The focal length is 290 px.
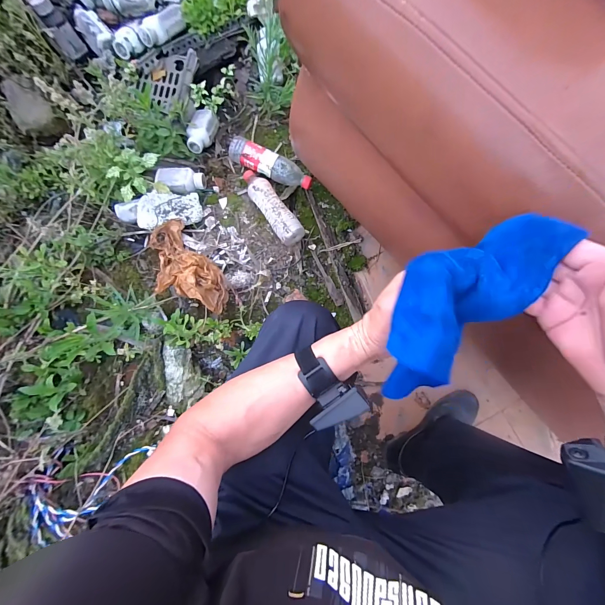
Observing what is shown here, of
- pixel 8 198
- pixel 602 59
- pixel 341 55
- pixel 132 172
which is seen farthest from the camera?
pixel 8 198

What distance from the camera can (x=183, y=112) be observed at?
30.22 inches

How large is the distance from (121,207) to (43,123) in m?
0.28

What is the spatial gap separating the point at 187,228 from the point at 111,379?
41.1 centimetres

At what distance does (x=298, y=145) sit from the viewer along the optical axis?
0.62 metres

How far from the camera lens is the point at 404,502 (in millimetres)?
737

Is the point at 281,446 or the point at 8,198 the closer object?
the point at 281,446

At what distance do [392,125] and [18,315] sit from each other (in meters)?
0.83

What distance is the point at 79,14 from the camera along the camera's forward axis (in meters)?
0.75

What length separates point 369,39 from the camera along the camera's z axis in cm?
31.6

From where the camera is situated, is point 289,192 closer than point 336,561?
No

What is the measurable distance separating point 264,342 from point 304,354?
117 millimetres

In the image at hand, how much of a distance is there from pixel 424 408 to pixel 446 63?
72.5 cm

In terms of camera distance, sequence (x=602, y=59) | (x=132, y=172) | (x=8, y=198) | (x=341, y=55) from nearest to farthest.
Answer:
(x=602, y=59), (x=341, y=55), (x=132, y=172), (x=8, y=198)

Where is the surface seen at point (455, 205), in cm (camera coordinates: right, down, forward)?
(18.4, -11.6, 35.5)

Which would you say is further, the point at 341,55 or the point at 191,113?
the point at 191,113

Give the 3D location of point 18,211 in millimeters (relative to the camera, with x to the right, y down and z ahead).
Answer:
(-733, -236, 762)

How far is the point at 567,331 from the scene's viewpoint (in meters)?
0.26

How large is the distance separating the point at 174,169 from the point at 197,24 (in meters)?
0.40

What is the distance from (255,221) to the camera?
81.7cm

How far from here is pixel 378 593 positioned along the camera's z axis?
0.785 ft

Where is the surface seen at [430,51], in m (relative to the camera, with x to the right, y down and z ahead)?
(0.120, -0.235, 0.276)

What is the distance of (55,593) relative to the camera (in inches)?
5.37
